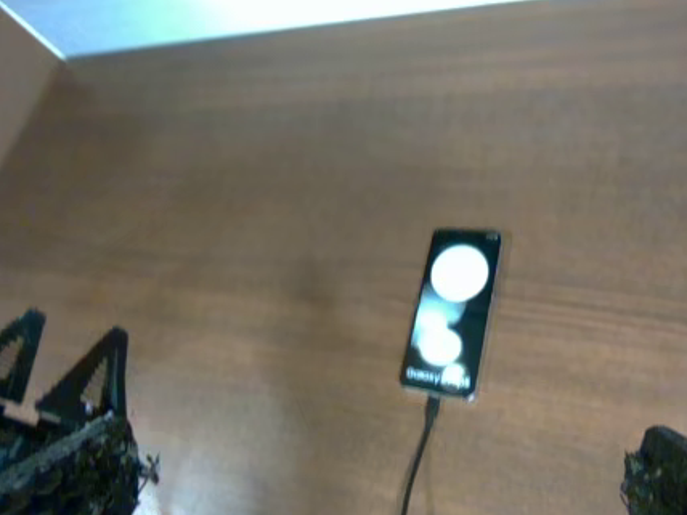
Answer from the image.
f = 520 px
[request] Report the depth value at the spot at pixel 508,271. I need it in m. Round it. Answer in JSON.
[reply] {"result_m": 0.49}
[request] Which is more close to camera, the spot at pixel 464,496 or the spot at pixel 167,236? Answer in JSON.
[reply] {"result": "spot at pixel 464,496"}
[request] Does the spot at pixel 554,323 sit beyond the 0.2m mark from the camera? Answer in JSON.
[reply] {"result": true}
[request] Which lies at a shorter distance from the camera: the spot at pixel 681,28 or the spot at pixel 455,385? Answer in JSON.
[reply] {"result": "spot at pixel 455,385"}
